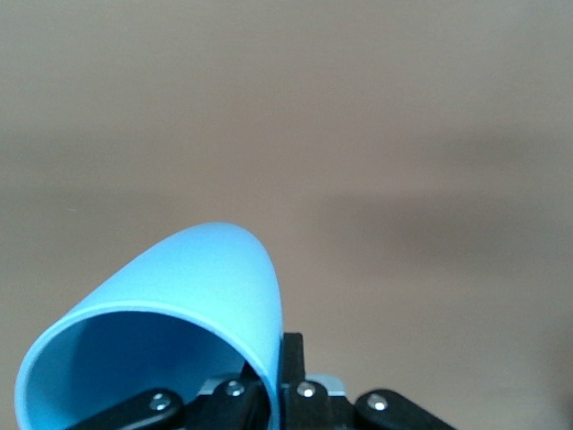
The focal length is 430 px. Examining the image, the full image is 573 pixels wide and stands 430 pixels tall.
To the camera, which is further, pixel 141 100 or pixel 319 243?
pixel 319 243

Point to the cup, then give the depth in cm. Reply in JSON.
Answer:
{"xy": [175, 291], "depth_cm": 12.5}

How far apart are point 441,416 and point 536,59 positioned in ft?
1.330

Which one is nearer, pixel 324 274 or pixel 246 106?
pixel 246 106

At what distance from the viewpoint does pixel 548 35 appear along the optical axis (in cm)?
34.0

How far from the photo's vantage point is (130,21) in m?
0.367

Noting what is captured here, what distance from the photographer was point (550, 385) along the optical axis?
0.473 meters

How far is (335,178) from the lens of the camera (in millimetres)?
403

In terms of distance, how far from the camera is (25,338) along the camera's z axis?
0.507 meters

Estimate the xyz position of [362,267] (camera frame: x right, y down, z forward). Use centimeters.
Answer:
(7.8, 5.4, 43.6)

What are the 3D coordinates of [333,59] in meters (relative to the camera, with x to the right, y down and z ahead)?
(0.041, -0.135, 0.364)

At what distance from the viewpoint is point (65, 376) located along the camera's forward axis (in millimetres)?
157

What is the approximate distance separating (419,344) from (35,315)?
43.1 centimetres

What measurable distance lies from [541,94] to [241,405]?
1.229 feet

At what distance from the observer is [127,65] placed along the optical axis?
1.252 ft

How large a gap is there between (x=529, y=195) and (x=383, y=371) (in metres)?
0.249

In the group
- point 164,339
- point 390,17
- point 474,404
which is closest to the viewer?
point 164,339

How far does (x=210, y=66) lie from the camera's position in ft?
1.232
